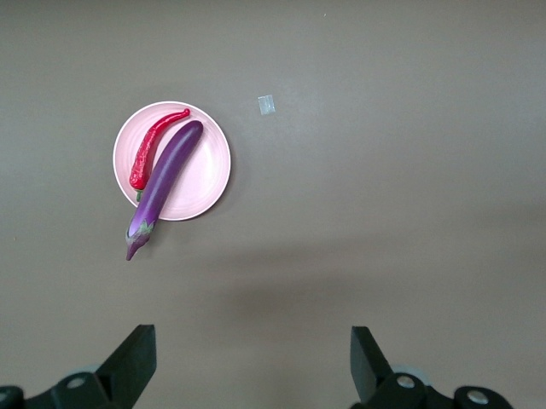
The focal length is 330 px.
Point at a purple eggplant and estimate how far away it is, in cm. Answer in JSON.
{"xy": [179, 149], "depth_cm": 53.1}
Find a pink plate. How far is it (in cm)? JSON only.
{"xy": [201, 182], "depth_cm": 57.0}
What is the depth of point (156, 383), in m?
0.63
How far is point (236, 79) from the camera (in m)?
0.55
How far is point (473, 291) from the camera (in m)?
0.59
